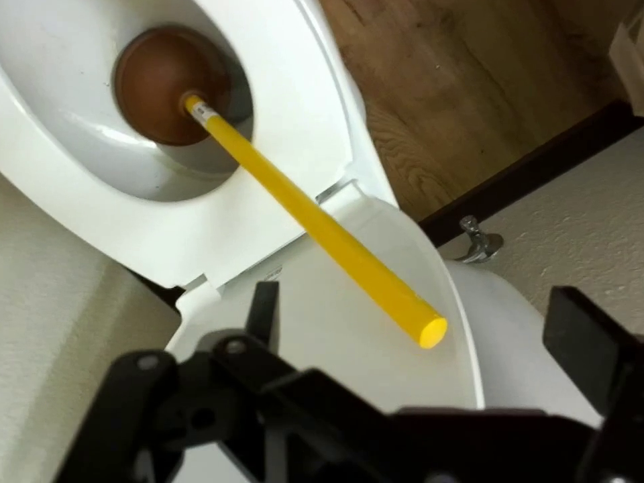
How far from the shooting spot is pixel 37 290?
826mm

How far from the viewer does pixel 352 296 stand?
394 millimetres

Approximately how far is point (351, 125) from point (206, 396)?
0.39 meters

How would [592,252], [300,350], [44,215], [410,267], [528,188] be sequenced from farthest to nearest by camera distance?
[44,215] → [528,188] → [592,252] → [300,350] → [410,267]

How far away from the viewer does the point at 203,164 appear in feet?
2.01

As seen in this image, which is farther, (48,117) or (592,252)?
(592,252)

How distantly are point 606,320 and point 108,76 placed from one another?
1.964ft

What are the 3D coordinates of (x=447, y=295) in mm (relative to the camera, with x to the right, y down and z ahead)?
(80, 34, 311)

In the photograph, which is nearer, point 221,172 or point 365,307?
point 365,307

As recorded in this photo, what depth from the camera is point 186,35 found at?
0.55m

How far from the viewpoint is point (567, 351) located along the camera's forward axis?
146mm

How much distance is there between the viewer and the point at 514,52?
2.523 feet

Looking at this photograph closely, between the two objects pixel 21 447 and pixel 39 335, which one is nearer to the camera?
pixel 21 447

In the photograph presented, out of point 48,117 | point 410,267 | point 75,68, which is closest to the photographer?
point 410,267

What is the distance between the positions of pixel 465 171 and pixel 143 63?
22.38 inches

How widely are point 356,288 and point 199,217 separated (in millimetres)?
211

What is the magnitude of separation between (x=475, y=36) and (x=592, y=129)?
272 mm

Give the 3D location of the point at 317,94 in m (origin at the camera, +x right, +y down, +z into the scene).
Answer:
(-0.004, -0.134, 0.450)

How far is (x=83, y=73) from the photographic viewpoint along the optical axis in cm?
57.1

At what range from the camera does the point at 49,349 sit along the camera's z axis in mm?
787

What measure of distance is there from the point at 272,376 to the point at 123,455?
32mm

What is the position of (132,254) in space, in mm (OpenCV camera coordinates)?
(-212, 15, 554)

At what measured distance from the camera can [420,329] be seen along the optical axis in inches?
10.64
